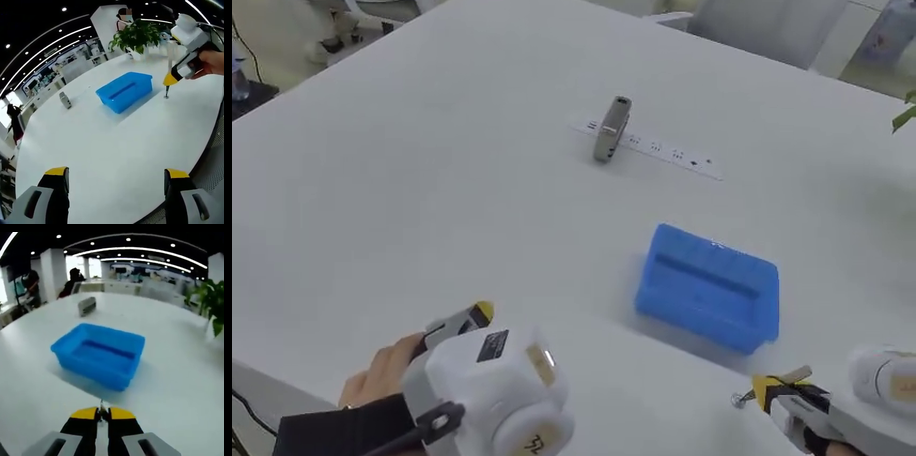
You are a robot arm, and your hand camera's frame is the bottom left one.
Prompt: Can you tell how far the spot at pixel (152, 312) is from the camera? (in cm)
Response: 54.9 cm

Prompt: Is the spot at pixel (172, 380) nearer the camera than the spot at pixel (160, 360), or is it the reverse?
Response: the spot at pixel (172, 380)

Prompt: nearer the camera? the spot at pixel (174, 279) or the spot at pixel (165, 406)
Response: the spot at pixel (165, 406)

